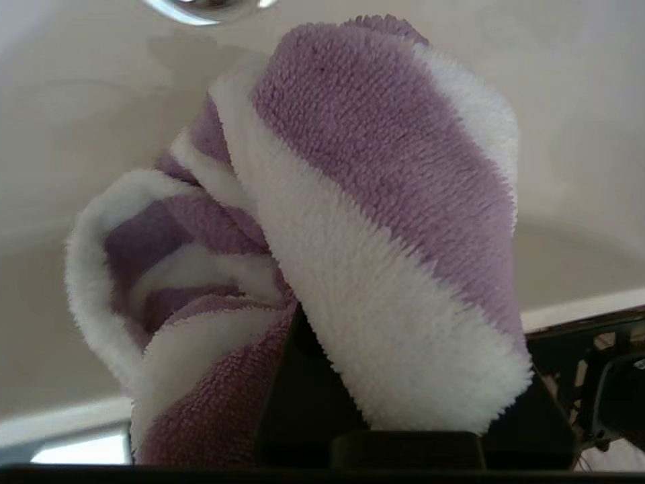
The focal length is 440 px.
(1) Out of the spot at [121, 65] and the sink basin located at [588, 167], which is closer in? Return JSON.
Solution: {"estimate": "spot at [121, 65]"}
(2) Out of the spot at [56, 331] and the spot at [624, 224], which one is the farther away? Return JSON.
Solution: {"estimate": "spot at [624, 224]"}
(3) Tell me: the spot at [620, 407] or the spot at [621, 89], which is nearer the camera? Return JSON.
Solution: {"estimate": "spot at [621, 89]"}
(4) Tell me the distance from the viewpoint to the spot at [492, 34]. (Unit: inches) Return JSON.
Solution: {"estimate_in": 11.7}
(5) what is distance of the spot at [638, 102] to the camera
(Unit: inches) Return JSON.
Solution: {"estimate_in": 11.1}
